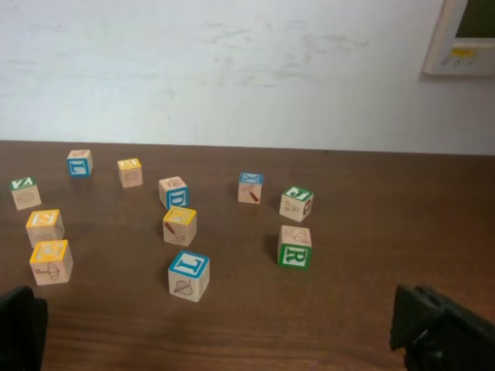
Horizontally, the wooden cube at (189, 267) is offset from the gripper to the left.
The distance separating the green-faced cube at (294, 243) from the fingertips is twenty-six centimetres.
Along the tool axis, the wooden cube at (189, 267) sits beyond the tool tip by eighteen centimetres.
